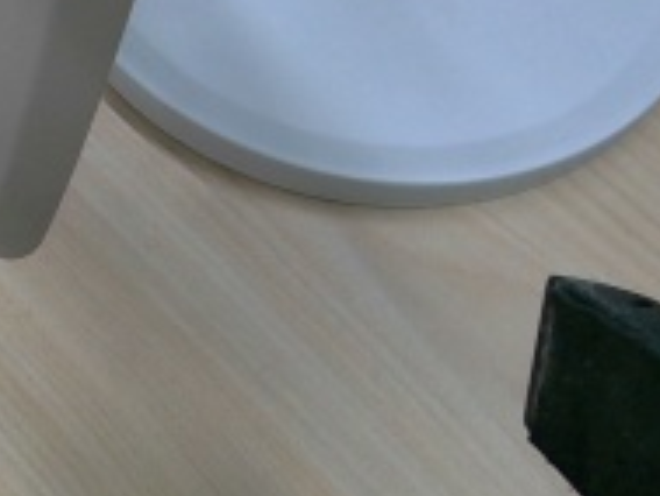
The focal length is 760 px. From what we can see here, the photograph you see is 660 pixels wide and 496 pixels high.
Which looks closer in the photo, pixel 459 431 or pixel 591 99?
pixel 459 431

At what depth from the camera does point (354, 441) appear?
0.614ft

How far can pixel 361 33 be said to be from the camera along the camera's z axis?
22.6 cm

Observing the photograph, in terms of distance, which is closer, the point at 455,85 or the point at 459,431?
the point at 459,431

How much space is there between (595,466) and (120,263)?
0.130m

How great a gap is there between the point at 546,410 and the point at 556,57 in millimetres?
156

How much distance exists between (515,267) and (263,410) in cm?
7.9

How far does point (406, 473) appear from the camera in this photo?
0.614 ft

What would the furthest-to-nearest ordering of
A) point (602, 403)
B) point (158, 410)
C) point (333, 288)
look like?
point (333, 288) > point (158, 410) > point (602, 403)

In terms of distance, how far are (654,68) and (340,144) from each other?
97 mm

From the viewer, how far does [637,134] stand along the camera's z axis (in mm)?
242

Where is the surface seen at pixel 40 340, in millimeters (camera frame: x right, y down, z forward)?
(-72, 23, 179)

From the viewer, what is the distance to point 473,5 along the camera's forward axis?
0.780ft

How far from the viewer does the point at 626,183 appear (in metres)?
0.234

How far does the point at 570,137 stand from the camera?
0.224 metres

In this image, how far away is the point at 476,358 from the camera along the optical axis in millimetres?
203

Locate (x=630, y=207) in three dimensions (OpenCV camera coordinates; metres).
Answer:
(0.081, -0.011, 0.231)

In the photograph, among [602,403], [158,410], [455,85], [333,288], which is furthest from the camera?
[455,85]

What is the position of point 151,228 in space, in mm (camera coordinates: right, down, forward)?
(-48, -5, 198)

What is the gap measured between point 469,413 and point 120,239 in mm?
99

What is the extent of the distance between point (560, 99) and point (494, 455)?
10.1cm

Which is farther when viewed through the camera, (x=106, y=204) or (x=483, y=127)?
(x=483, y=127)

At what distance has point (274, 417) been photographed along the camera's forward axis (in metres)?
0.185
